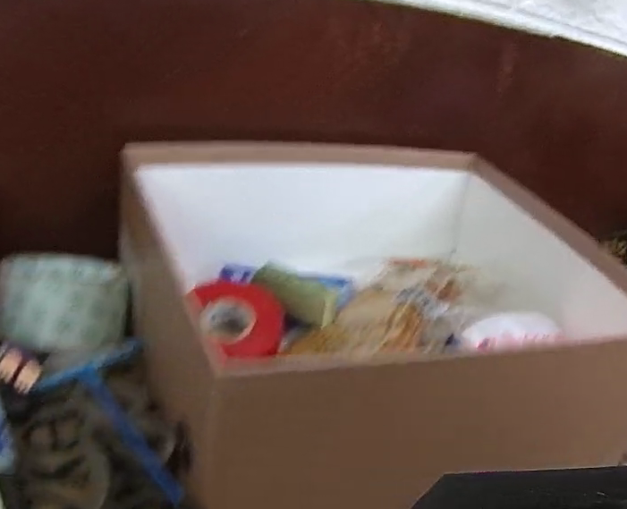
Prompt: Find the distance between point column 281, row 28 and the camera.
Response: About 49.6 centimetres from the camera.

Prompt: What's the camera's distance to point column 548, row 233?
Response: 49.7 centimetres from the camera.

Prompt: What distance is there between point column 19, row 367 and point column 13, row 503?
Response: My estimate is 9.0 centimetres.

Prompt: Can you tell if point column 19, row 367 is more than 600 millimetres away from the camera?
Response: No

